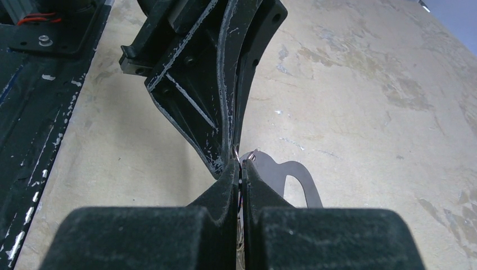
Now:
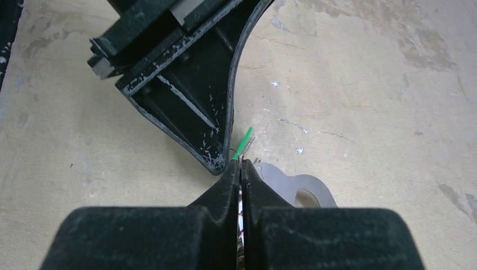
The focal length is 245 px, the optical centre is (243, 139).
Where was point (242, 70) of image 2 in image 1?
[252, 101]
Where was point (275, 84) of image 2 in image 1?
[278, 112]
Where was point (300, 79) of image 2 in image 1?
[299, 110]
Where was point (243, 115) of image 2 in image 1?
[252, 133]
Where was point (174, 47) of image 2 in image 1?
moved
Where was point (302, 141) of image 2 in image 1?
[299, 155]
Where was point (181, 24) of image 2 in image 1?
moved
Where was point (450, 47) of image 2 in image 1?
[427, 93]
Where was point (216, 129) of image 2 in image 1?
moved
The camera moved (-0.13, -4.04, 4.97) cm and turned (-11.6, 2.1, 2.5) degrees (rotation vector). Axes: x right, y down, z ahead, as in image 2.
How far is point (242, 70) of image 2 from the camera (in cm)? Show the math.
In image 1: (252, 101)
Lens distortion: small
With the camera's turn undone = (252, 101) rotated by (11.6, -2.1, -2.5) degrees = (240, 48)
Parallax in y = 48 - 70 = -22 px
Pixels from centre = 48 - 139 = -91 px
Depth = (focal length · move down - pixels from centre · move ahead) / parallax = (245 · (-4.04) - (-91) · 4.97) / (-22) = (-989.8 - (-452.27)) / (-22) = -537.53 / (-22) = 24.4 cm
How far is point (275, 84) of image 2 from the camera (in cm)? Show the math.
In image 1: (278, 112)
Lens distortion: small
With the camera's turn undone = (278, 112) rotated by (11.6, -2.1, -2.5) degrees = (268, 59)
Parallax in y = 59 - 84 = -25 px
Pixels from centre = 59 - 139 = -80 px
Depth = (focal length · move down - pixels from centre · move ahead) / parallax = (245 · (-4.04) - (-80) · 4.97) / (-25) = (-989.8 - (-397.6)) / (-25) = -592.2 / (-25) = 23.7 cm
